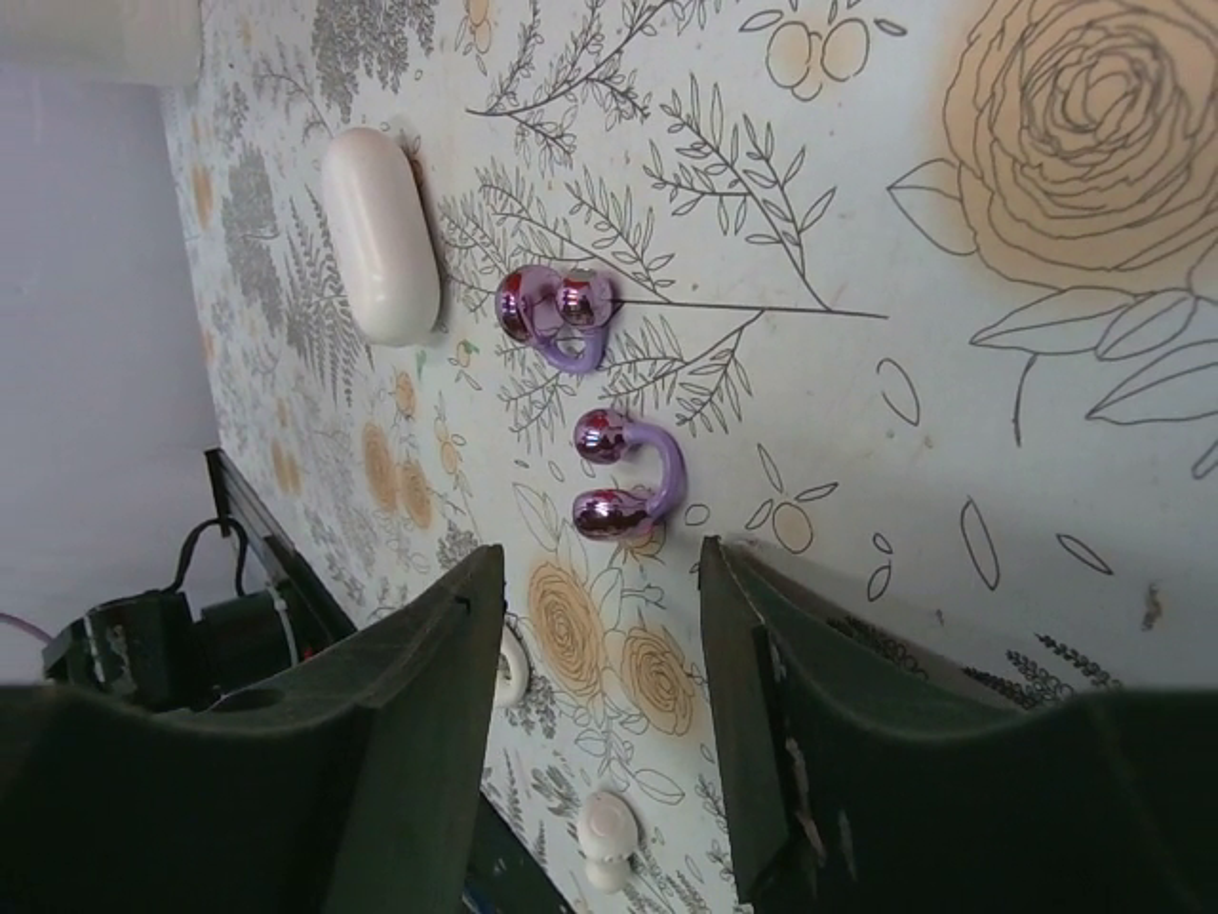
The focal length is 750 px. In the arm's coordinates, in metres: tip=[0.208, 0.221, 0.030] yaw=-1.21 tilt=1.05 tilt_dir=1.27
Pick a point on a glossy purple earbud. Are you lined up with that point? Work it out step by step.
Glossy purple earbud: at (530, 296)
Spot straight below the gripper: (681, 537)
Offset right in the image ≈ -0.037 m
Offset up in the image ≈ 0.049 m
Image right, in the arm's axes = (cos(yaw), sin(yaw)) = (cos(-1.21), sin(-1.21)) = (0.353, -0.936)
Image up, in the arm's axes = (-sin(yaw), cos(yaw)) = (0.936, 0.353)
Move = offset right × image right + offset up × image up = -0.037 × (0.353, -0.936) + 0.049 × (0.936, 0.353) = (0.033, 0.052) m
New position = tip + move = (0.208, 0.221) + (0.033, 0.052) = (0.241, 0.273) m
Distance to move = √(0.033² + 0.052²) = 0.062 m
Lined up (within 0.02 m)? 0.062 ≥ 0.02, so no
